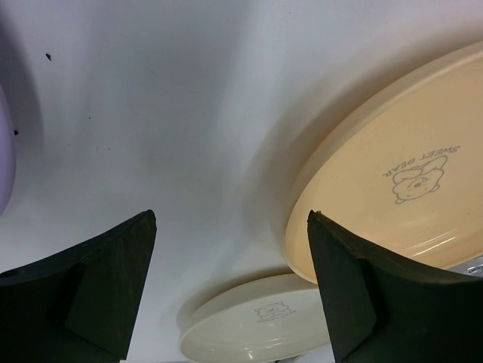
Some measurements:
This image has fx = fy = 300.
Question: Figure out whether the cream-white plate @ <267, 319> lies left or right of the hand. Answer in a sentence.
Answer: For alignment with the cream-white plate @ <267, 319>, the direction of travel is right.

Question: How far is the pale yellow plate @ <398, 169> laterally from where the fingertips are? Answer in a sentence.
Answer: I need to move sideways to line up with the pale yellow plate @ <398, 169>, and the move is 0.101 m right.

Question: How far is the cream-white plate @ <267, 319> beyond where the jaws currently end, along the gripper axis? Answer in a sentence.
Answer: Along where the gripper points, the separation between its tips and the cream-white plate @ <267, 319> is 0.010 m.

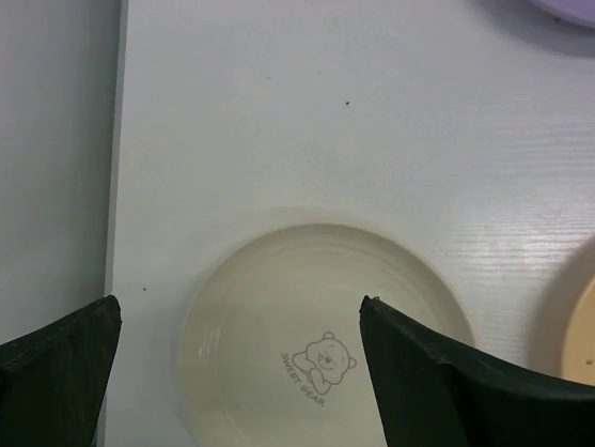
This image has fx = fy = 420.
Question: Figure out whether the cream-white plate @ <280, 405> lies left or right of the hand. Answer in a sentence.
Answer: For alignment with the cream-white plate, the direction of travel is right.

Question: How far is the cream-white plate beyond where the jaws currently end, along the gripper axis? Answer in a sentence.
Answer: Along where the gripper points, the separation between its tips and the cream-white plate is 0.028 m.

